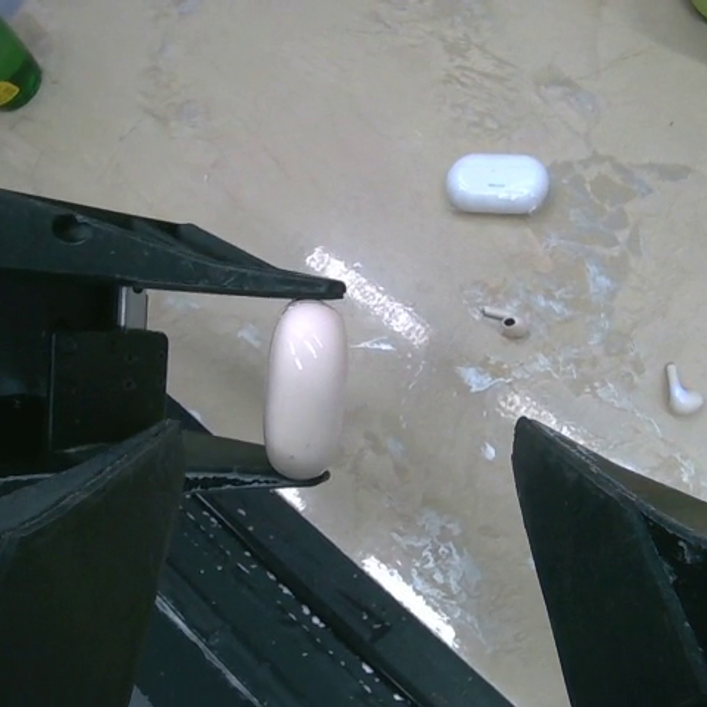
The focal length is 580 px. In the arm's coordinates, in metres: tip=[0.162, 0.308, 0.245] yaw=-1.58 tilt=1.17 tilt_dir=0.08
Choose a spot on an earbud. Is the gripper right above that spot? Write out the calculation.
Earbud: pixel (685, 401)
Going straight down, the gripper lands at: (427, 491)
Offset right in the image ≈ 0.154 m
Offset up in the image ≈ 0.047 m
Image right, in the arm's axes = (cos(yaw), sin(yaw)) = (cos(-1.58), sin(-1.58)) = (-0.009, -1.000)
Image up, in the arm's axes = (-sin(yaw), cos(yaw)) = (1.000, -0.009)
Move = offset right × image right + offset up × image up = 0.154 × (-0.009, -1.000) + 0.047 × (1.000, -0.009) = (0.046, -0.154) m
Goal = tip + move = (0.162, 0.308) + (0.046, -0.154) = (0.208, 0.154) m
Length of the move = √(0.046² + (-0.154)²) = 0.161 m
Lined up (within 0.02 m)? 0.161 ≥ 0.02, so no
